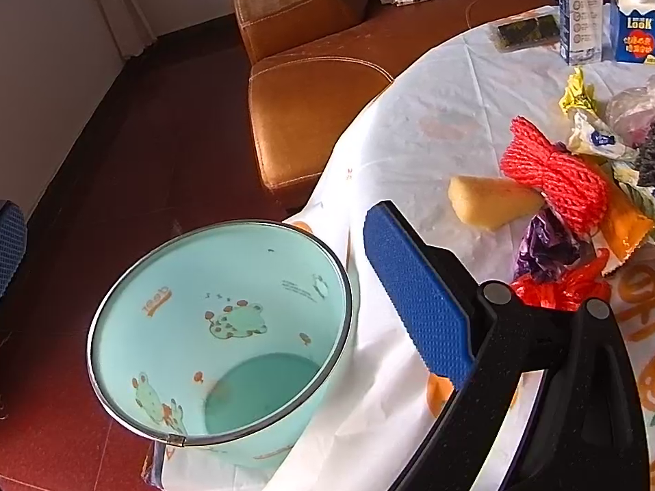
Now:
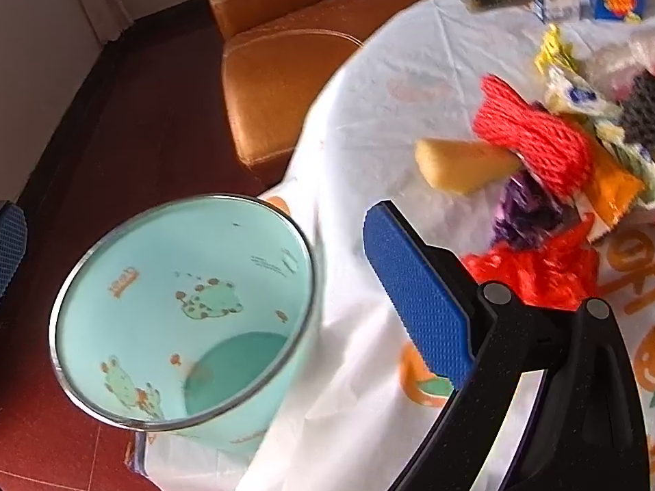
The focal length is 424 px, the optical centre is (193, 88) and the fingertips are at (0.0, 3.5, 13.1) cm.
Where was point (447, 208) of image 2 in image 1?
[474, 243]
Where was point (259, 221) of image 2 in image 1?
[293, 248]
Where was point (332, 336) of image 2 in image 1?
[365, 358]
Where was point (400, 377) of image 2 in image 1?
[427, 397]
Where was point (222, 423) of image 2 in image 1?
[252, 439]
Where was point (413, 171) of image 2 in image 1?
[444, 207]
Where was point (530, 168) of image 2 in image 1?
[553, 206]
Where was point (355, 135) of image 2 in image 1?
[389, 170]
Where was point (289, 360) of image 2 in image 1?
[324, 380]
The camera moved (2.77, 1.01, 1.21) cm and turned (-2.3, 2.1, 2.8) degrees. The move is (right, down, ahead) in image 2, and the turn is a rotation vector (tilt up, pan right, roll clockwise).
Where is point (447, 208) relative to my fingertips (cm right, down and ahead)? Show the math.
In image 1: (474, 243)
Lens distortion: too large to triangulate
Depth ≈ 24.7 cm
Right of the camera ≈ 17.6 cm
Down from the camera ≈ 8.4 cm
Offset = (right, down, depth) - fingertips = (17.6, 8.4, 24.7) - (0.0, 3.5, 13.1) = (17.6, 4.9, 11.6) cm
Would the fingertips close on that exact spot? no
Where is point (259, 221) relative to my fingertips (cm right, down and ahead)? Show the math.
In image 1: (293, 248)
Lens distortion: too large to triangulate
Depth ≈ 36.2 cm
Right of the camera ≈ 5.8 cm
Down from the camera ≈ 11.9 cm
Offset = (right, down, depth) - fingertips = (5.8, 11.9, 36.2) - (0.0, 3.5, 13.1) = (5.8, 8.4, 23.1) cm
Would the fingertips close on that exact spot? no
